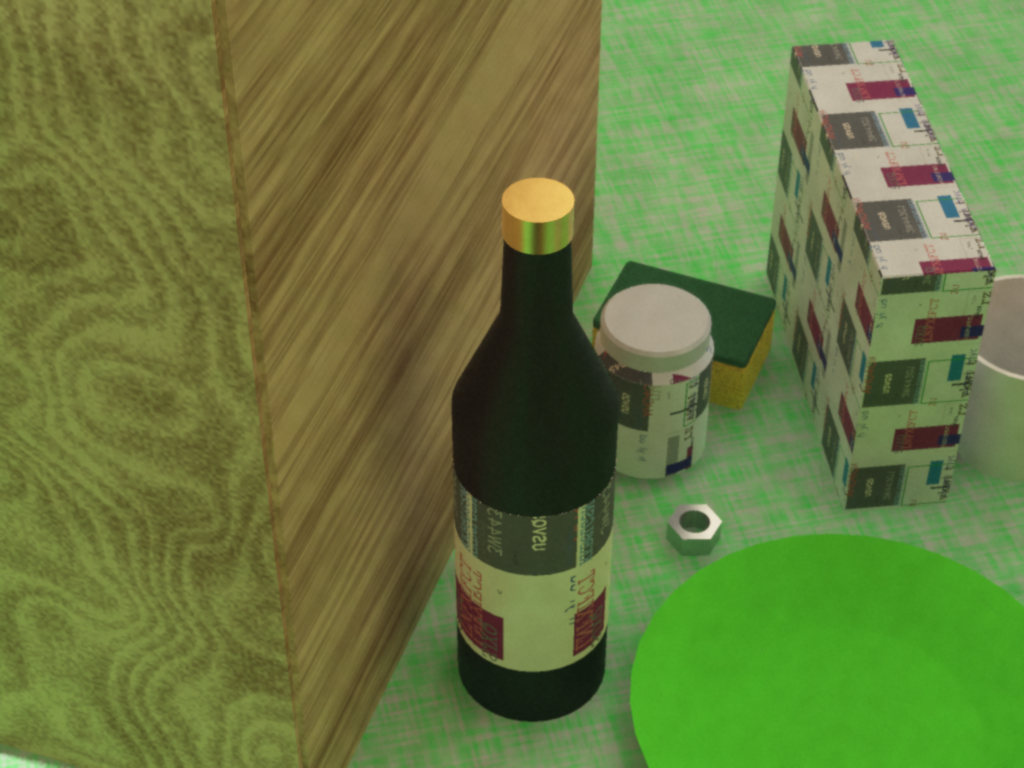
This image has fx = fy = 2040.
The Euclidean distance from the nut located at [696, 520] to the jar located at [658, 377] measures 8.5 cm.
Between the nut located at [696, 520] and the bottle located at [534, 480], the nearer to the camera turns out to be the bottle.
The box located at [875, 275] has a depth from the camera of 102.0 cm.
